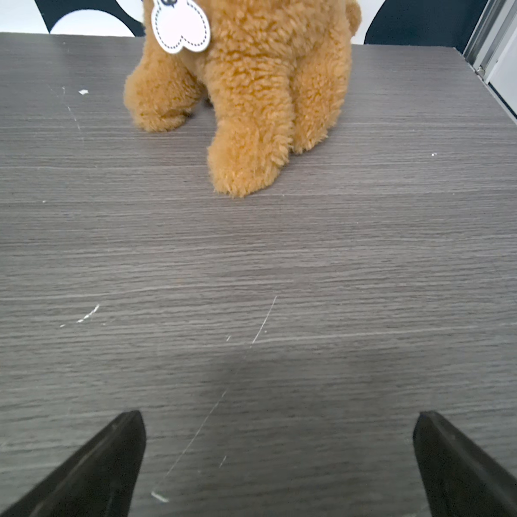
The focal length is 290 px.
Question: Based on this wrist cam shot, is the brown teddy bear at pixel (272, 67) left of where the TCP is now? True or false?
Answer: True

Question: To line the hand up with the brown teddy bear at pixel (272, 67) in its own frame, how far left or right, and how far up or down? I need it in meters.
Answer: You'd move 0.011 meters to the left and 0.107 meters up.

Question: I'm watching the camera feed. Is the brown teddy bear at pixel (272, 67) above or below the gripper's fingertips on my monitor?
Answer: In the picture, the brown teddy bear at pixel (272, 67) is above the gripper's fingertips.

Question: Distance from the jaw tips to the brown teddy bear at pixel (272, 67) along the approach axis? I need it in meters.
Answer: 0.141 meters in the pointing direction.

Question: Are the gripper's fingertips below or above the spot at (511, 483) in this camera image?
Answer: In the camera image, the gripper's fingertips are above the spot at (511, 483).

